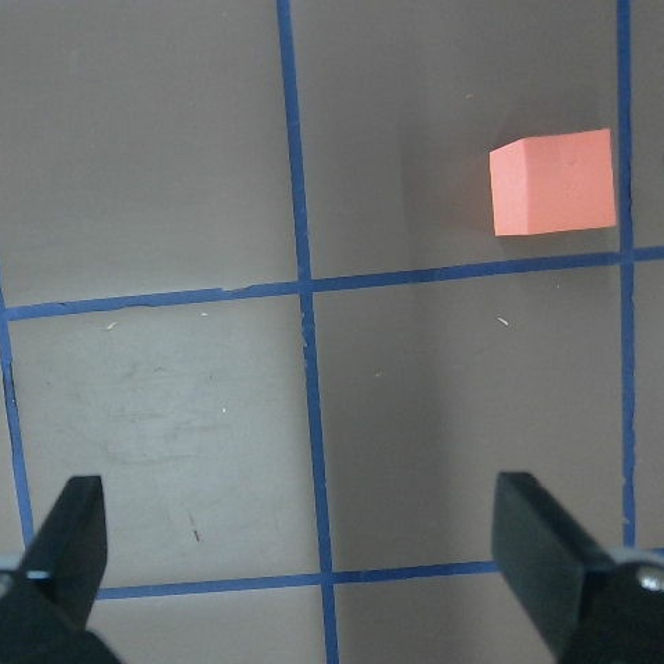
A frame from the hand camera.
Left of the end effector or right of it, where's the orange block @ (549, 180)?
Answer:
My answer: right.
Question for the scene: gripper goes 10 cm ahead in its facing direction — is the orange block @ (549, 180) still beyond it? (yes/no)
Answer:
Yes
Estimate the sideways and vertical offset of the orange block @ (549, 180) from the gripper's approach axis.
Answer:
Move 17.5 cm to the right and 7.9 cm up.
